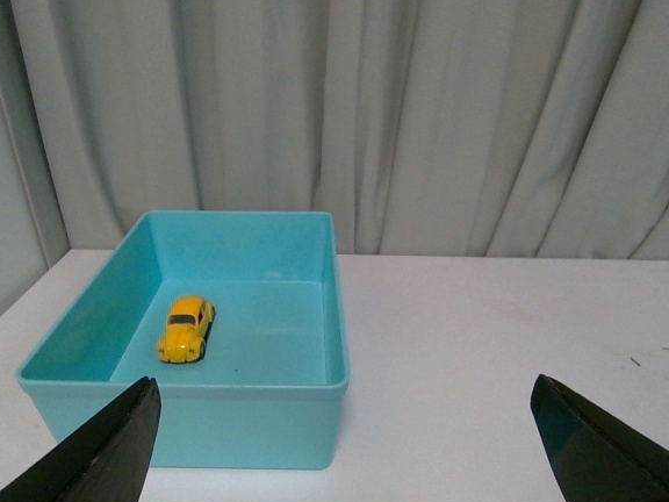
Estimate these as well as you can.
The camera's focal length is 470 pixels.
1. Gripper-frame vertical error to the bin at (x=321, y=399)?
down by 15.4 centimetres
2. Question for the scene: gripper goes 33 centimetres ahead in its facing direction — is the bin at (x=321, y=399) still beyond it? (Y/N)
N
